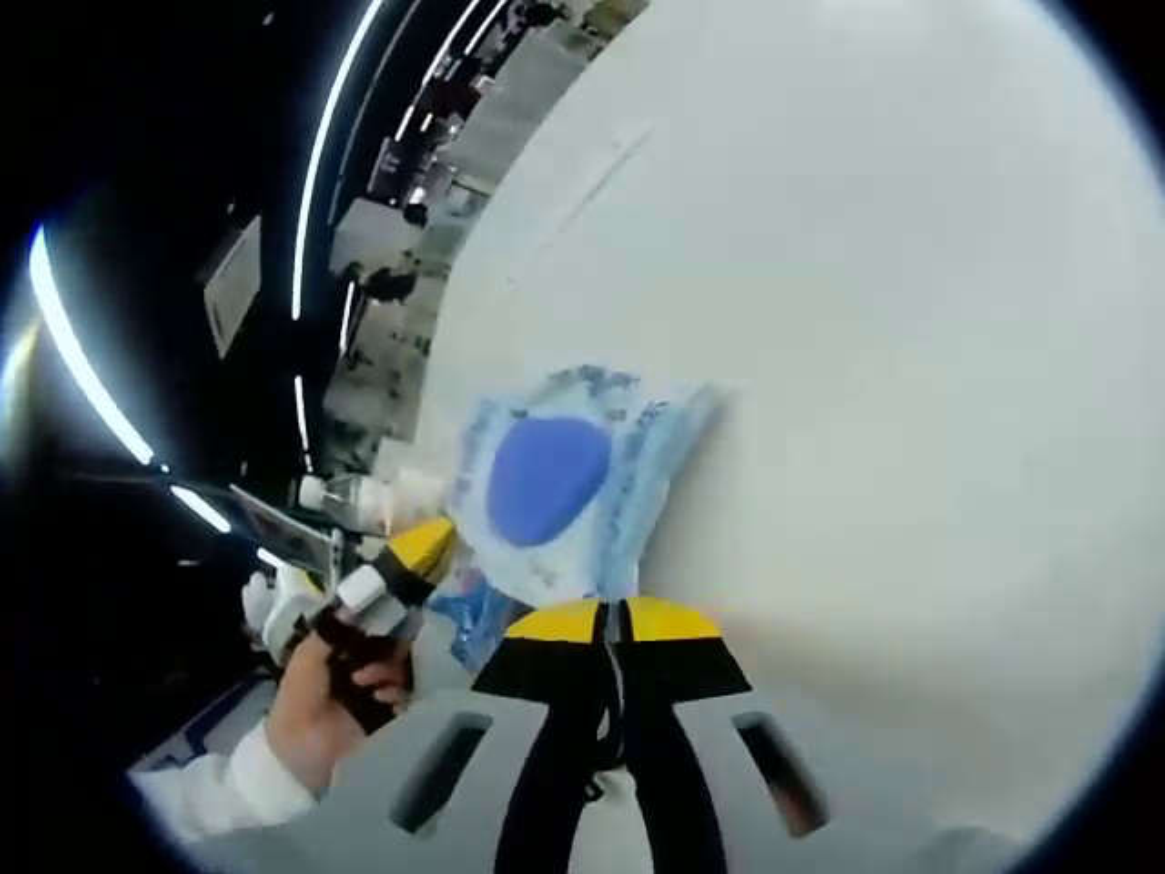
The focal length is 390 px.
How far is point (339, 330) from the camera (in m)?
3.926
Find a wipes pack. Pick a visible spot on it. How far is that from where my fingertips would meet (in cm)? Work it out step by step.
Where the fingertips would meet: pixel (634, 583), depth ~ 12.8 cm
Wipes pack: pixel (568, 463), depth ~ 17.2 cm
Ahead = object depth - fingertip depth = 17.2 - 12.8 = 4.4 cm
Right of the fingertips ~ -2.7 cm
Down from the fingertips ~ -3.9 cm
Distance = sqrt(ahead**2 + right**2 + down**2) = sqrt(4.4**2 + (-2.7)**2 + (-3.9)**2) = 6.5 cm
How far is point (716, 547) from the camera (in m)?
0.133
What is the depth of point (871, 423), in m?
0.096
